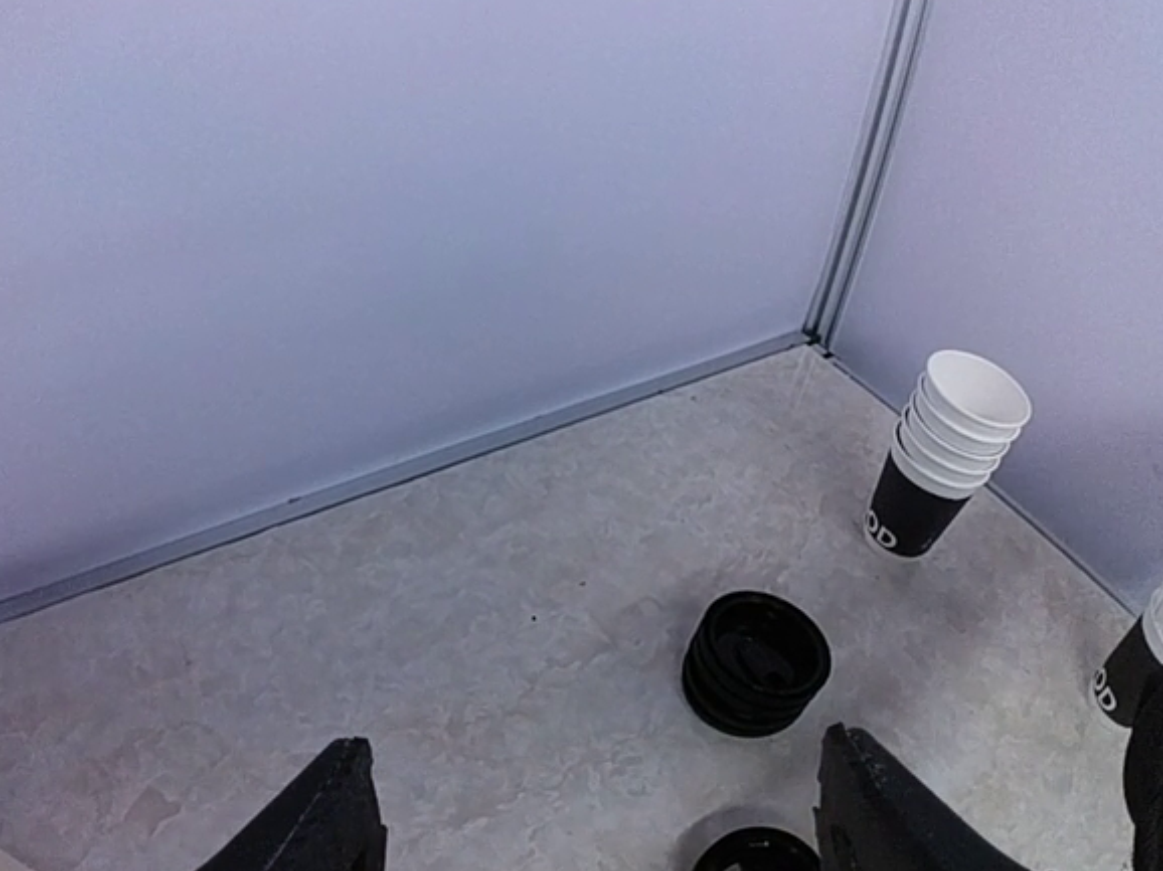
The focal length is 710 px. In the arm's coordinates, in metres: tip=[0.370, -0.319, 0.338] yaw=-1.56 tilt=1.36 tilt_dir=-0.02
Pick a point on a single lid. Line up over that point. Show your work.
Single lid: pixel (753, 867)
Where the gripper would land: below the image
Gap right in the image: about 0.132 m
Gap up in the image: about 0.074 m
Image right, in the arm's axes = (cos(yaw), sin(yaw)) = (cos(-1.56), sin(-1.56)) = (0.011, -1.000)
Image up, in the arm's axes = (-sin(yaw), cos(yaw)) = (1.000, 0.011)
Move = gap right * image right + gap up * image up = 0.132 * (0.011, -1.000) + 0.074 * (1.000, 0.011) = (0.075, -0.131) m
New position = tip + move = (0.370, -0.319) + (0.075, -0.131) = (0.445, -0.450) m
Distance to move = sqrt(0.075^2 + (-0.131)^2) = 0.151 m
Lined up before moving (within 0.02 m)? 0.151 >= 0.02, so no
